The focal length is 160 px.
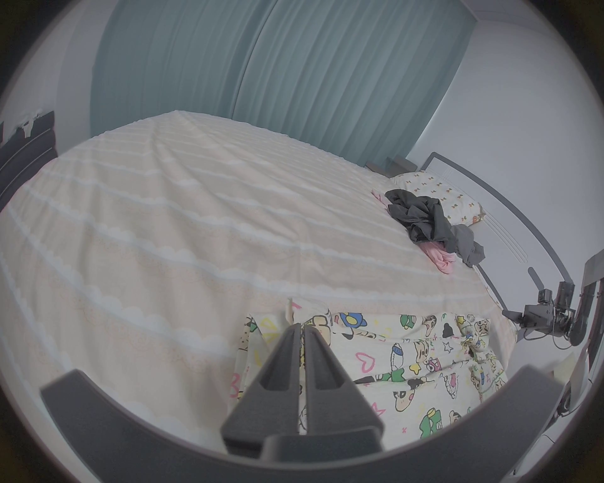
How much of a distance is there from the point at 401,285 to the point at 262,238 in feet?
0.860

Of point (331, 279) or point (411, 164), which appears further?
point (411, 164)

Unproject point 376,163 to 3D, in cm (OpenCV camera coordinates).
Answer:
(80.2, -83.2, 154.0)

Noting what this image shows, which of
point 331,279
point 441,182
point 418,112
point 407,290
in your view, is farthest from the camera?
point 418,112

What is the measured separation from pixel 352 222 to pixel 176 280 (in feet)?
1.158

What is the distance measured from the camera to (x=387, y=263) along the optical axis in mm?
307

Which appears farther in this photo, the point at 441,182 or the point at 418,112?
the point at 418,112

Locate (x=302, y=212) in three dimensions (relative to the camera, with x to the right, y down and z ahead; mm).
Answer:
(2, -58, 322)

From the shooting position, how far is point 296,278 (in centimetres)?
20.2

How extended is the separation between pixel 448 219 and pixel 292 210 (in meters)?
0.993

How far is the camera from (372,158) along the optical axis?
149.2 cm

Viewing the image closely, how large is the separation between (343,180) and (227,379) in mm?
679

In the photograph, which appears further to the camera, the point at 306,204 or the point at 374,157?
the point at 374,157

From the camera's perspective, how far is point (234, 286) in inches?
6.37

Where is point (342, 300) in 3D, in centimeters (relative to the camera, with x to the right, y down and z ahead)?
(5.4, 7.6, 20.2)

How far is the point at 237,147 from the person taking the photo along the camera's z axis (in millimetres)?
457

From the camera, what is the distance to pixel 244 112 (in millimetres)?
1021

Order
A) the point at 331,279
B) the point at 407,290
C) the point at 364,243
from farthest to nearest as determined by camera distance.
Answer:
the point at 364,243, the point at 407,290, the point at 331,279

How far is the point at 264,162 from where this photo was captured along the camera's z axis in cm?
44.0

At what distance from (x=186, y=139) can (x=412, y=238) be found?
78.8 centimetres

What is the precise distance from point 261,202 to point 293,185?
0.435ft

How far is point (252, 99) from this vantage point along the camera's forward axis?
96.3 cm

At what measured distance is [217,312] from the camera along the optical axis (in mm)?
135
